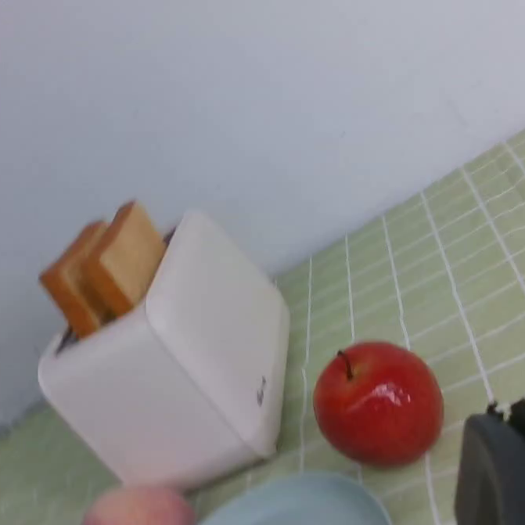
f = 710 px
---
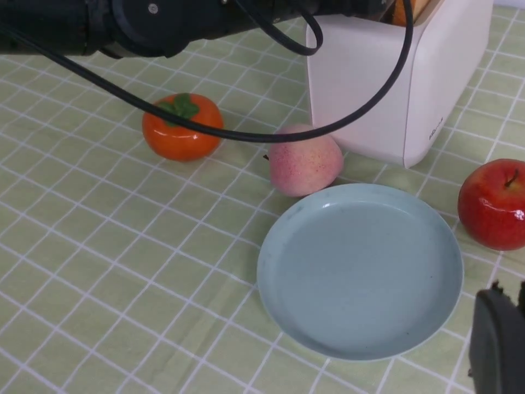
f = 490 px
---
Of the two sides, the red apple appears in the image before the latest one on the right.
